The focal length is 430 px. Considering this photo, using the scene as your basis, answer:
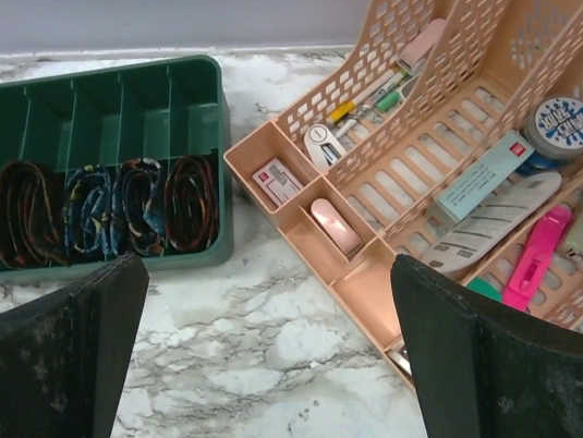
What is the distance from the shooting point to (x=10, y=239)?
1.397 ft

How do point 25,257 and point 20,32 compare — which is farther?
point 20,32

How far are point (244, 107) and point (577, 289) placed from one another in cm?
42.6

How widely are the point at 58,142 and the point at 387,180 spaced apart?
424 millimetres

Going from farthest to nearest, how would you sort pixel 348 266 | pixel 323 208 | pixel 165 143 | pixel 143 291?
pixel 165 143
pixel 323 208
pixel 348 266
pixel 143 291

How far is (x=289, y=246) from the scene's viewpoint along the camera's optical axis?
47.5cm

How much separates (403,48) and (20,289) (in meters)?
0.545

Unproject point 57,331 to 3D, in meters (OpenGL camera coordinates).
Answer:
(-0.050, -0.024, -0.091)

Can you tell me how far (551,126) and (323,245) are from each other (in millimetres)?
257

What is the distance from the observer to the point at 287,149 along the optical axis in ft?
1.500

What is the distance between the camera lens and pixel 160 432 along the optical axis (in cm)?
44.0

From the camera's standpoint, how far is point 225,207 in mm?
430

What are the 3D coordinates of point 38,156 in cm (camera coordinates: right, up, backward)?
(-30.7, 7.6, -50.6)

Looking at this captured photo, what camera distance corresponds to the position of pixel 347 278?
445 millimetres

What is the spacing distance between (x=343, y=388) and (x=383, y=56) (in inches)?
14.59

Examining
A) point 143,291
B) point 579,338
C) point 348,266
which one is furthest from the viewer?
point 348,266

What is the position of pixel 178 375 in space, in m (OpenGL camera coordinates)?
(-0.121, -0.167, -0.456)

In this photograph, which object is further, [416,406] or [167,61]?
[167,61]

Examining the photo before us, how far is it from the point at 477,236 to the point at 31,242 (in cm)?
44.8

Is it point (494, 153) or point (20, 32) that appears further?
point (20, 32)

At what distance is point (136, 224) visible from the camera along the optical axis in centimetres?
44.3

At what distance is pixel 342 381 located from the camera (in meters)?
0.439

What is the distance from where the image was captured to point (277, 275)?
47.9cm
